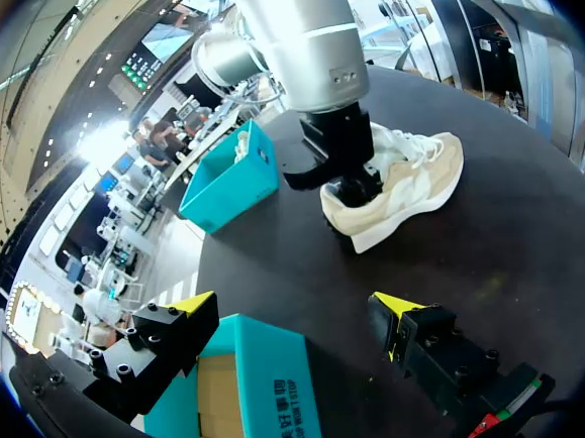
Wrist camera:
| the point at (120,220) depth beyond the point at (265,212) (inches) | 156 |
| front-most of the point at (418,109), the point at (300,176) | point at (300,176) |
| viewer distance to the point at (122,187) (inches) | 191 |
